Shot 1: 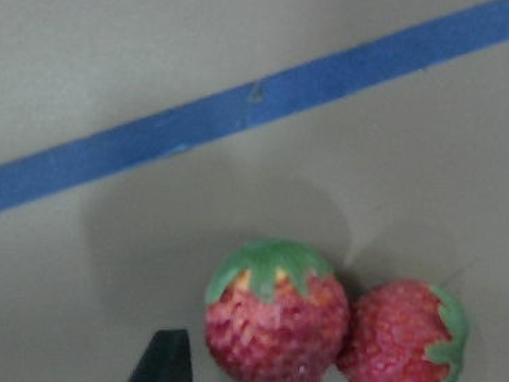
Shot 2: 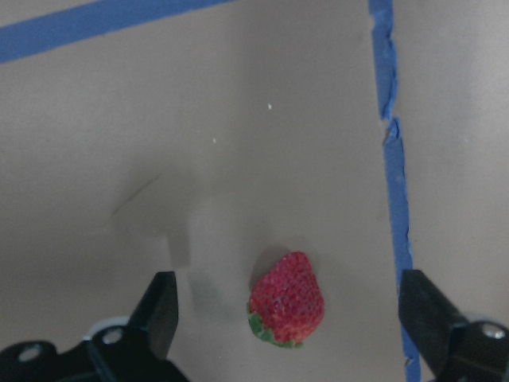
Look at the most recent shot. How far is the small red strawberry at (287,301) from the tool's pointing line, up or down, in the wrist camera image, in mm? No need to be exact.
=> Down by 5 mm
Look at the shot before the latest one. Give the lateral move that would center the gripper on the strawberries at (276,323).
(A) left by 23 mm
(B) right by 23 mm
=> A
